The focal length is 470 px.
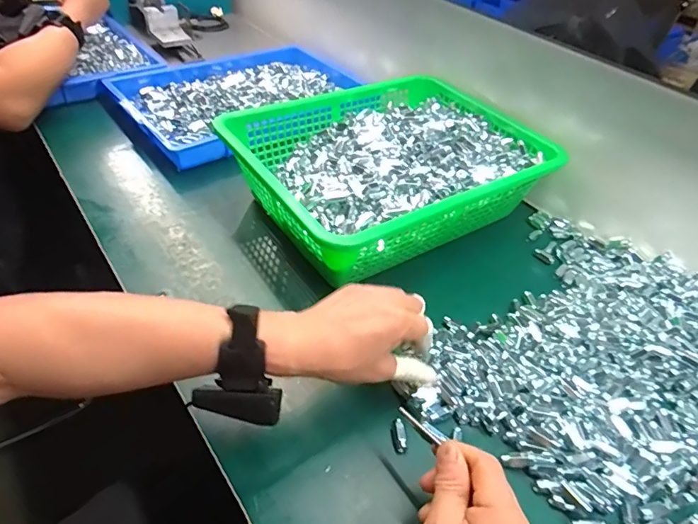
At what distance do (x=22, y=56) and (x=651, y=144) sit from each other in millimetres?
898

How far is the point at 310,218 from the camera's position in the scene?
0.474 m

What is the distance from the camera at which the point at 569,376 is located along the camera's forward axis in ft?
1.532

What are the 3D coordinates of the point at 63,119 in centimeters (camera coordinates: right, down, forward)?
(-50.3, -25.1, 81.9)

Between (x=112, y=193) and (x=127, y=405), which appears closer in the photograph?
(x=112, y=193)

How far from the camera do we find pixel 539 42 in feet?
2.065

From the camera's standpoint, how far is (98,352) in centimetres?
32.4

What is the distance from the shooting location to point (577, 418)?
0.431m

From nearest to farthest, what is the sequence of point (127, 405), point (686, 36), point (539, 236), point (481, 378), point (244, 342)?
point (244, 342) → point (481, 378) → point (539, 236) → point (127, 405) → point (686, 36)

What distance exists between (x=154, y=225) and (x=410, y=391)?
0.398 metres

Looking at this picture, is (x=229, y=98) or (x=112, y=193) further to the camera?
(x=229, y=98)

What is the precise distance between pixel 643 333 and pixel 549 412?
17.7cm

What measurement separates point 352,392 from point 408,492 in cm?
10.9

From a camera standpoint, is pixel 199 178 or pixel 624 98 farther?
pixel 199 178

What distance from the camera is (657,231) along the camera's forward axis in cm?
59.2

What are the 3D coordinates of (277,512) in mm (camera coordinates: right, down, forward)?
(-58, 204, 378)

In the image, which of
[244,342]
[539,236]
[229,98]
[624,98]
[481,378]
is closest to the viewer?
[244,342]

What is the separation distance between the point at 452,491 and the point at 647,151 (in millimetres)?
498

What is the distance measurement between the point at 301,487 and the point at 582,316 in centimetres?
35.3

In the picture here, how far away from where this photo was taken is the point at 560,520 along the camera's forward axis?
391 millimetres

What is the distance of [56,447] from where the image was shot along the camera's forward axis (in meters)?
1.120

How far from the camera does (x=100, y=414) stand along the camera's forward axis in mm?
1166

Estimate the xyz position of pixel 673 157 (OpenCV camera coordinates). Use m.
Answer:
(0.393, -0.126, 0.563)
